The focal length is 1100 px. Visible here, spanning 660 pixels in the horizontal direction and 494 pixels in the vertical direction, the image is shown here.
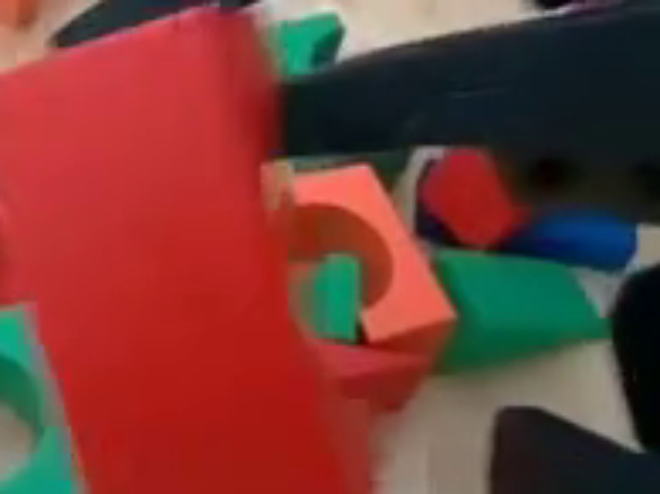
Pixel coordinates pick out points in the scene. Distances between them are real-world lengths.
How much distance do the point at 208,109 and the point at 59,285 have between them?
0.081ft

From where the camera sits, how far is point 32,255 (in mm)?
114

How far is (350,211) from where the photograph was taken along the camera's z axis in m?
0.342

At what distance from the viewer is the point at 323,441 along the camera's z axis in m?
0.119

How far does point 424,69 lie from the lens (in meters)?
0.141

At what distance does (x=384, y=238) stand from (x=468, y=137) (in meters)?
0.195

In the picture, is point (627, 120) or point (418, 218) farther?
point (418, 218)

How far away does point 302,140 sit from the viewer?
0.459ft

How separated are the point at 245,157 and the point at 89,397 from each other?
0.102ft

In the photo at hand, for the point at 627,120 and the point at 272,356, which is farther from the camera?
the point at 627,120

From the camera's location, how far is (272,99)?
13.8cm

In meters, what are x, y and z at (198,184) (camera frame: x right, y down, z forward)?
(-0.014, -0.007, 0.114)

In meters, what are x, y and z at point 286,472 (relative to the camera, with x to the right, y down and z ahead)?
(-0.005, 0.025, 0.120)

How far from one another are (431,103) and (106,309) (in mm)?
51

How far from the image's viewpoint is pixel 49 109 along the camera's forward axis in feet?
0.368

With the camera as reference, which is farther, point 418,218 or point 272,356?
point 418,218

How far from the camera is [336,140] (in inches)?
5.53

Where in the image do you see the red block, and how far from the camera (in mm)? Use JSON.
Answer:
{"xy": [177, 312], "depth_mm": 116}
